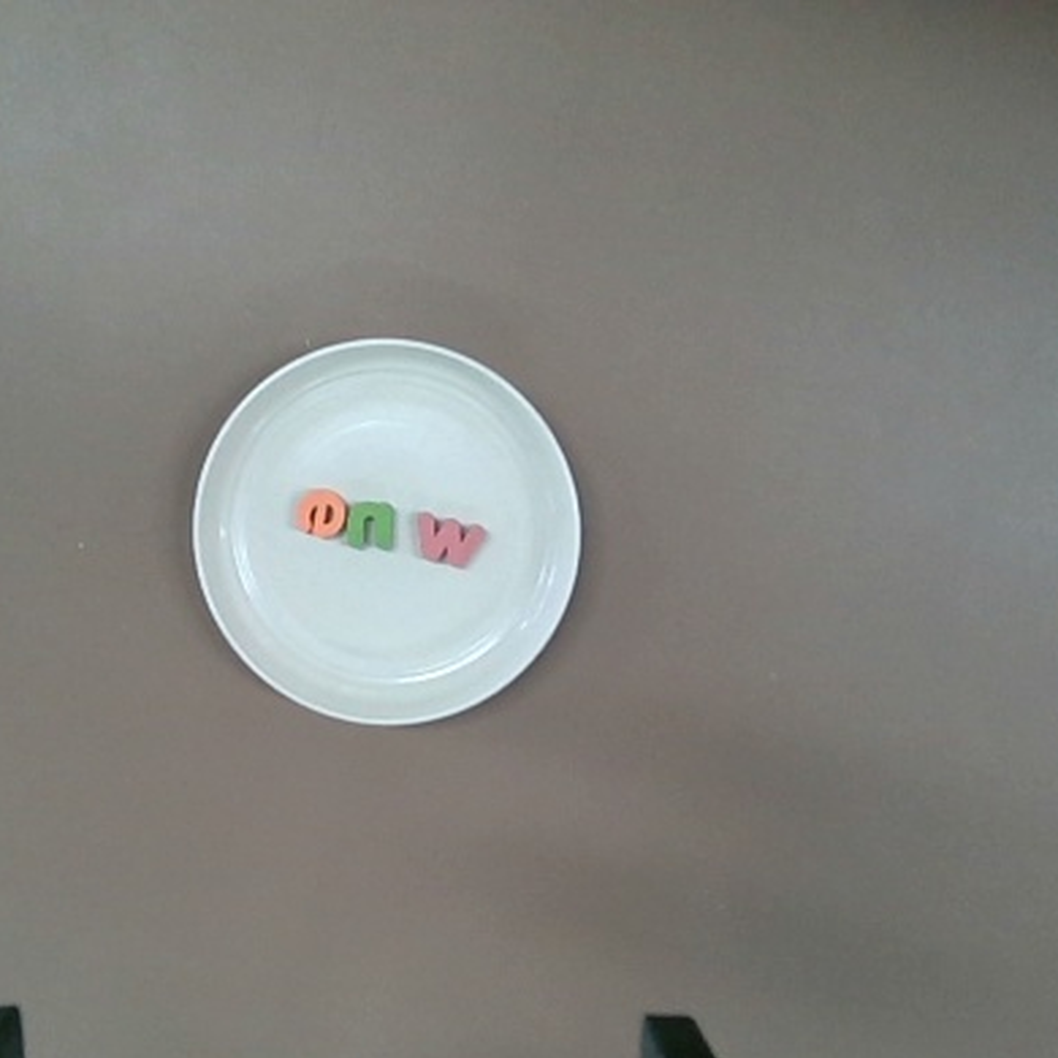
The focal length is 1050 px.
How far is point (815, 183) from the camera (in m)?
0.516
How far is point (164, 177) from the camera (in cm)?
52.6
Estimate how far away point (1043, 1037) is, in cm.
61.8
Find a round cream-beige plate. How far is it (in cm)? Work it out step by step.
Location: (375, 638)
Edges: (193, 533), (581, 533)
Size in the image = 581 − 193 = 388 px
True size ≈ 20.0 cm
Depth = focal length × true size ÷ size in the image = 1050 × 20.0 ÷ 388 = 54.1 cm
